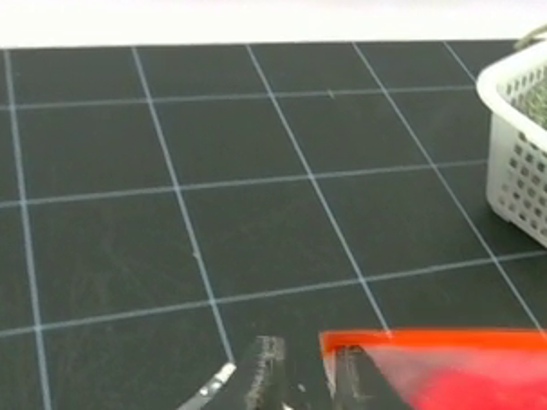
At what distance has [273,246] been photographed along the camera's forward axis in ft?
1.61

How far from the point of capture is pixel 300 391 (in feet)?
1.33

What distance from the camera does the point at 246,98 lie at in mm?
616

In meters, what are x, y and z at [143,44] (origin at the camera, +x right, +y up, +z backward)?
(-0.114, 0.141, -0.654)

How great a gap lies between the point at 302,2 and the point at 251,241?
0.992ft

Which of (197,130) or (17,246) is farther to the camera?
(197,130)

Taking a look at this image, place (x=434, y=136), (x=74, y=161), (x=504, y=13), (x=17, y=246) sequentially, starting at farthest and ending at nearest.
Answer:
(x=504, y=13) → (x=434, y=136) → (x=74, y=161) → (x=17, y=246)

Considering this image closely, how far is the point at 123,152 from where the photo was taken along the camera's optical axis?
0.54 meters

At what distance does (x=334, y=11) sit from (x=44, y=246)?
1.282ft

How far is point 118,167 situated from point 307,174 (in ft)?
0.46

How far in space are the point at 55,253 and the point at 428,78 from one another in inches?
15.60

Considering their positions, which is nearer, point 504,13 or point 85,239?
point 85,239

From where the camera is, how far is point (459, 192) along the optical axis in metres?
0.56

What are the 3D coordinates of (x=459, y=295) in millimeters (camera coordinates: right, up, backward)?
(129, -62, -480)

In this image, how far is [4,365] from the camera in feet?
1.29

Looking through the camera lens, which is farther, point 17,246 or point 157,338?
point 17,246

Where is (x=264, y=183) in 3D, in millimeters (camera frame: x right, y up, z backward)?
(-6, 15, -538)

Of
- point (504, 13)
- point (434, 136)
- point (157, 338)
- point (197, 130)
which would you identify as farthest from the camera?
point (504, 13)

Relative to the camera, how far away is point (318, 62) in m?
0.68

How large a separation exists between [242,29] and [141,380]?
0.39 m

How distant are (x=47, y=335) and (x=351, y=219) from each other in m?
0.23

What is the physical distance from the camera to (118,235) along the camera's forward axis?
18.78 inches

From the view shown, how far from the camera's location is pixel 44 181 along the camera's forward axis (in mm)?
505
